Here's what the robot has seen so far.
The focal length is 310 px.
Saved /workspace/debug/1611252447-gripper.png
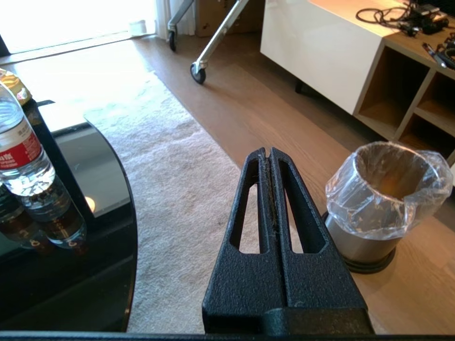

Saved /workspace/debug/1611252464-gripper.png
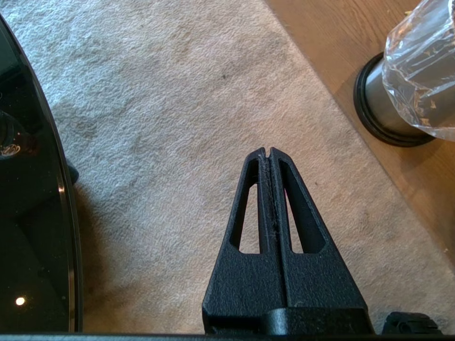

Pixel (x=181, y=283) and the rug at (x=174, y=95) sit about 41.1cm from each other.
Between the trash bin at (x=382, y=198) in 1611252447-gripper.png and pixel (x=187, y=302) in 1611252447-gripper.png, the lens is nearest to the trash bin at (x=382, y=198) in 1611252447-gripper.png.
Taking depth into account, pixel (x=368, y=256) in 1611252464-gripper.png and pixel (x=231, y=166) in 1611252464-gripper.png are 35.5cm apart.
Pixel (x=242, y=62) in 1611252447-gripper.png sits 169.2cm from the camera.
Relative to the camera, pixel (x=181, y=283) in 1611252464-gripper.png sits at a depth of 65.6cm.
